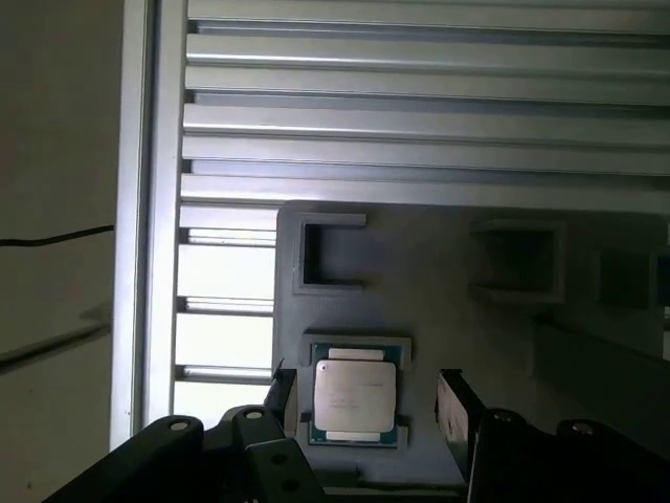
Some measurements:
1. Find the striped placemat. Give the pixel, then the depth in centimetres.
There isn't a striped placemat in this view.
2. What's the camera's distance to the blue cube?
There isn't a blue cube in this view.
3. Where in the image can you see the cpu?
(357, 400)
